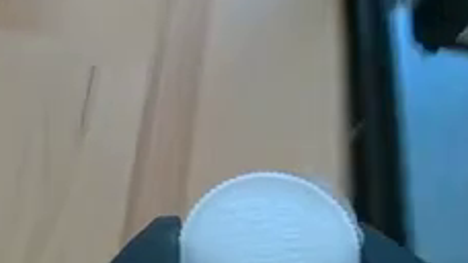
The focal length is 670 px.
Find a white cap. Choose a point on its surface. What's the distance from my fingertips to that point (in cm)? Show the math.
Where the fingertips would meet: pixel (269, 262), depth ≈ 11.0 cm
White cap: pixel (267, 257), depth ≈ 9.4 cm
Ahead = object depth - fingertip depth = 9.4 - 11.0 = -1.6 cm
Right of the fingertips ≈ -0.2 cm
Down from the fingertips ≈ -0.3 cm
Distance = √(ahead² + right² + down²) = √((-1.6)² + (-0.2)² + (-0.3)²) = 1.6 cm
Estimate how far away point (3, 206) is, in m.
0.271
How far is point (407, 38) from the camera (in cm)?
59.3
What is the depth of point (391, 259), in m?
0.089
